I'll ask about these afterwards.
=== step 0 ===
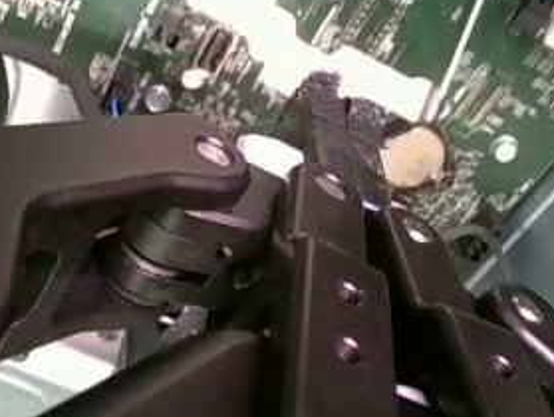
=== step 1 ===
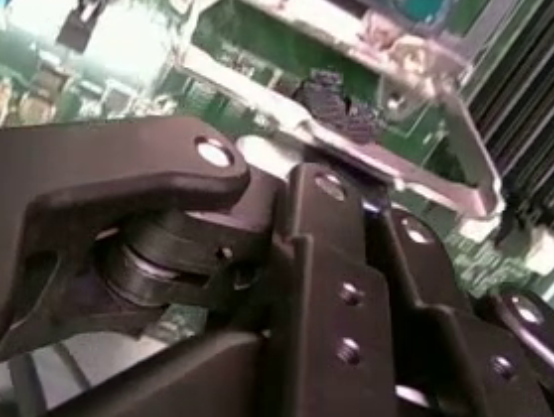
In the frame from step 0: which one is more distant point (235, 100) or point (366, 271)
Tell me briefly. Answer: Point (235, 100).
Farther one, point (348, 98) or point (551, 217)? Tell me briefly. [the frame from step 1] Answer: Point (551, 217) sits farther back.
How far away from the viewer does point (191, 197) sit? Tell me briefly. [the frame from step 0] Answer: About 10.7 cm from the camera.
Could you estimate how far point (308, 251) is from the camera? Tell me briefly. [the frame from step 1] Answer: Approximately 9.9 cm.
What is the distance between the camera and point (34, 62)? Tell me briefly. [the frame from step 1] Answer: Somewhere near 18.7 cm.
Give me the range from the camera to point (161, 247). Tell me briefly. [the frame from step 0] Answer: About 11.1 cm from the camera.
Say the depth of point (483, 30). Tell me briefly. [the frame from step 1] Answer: Maybe 18.3 cm.
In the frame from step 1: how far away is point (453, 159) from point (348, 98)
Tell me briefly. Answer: 4.7 cm or so.
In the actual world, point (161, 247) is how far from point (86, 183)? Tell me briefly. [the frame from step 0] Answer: That's roughly 2.0 cm.
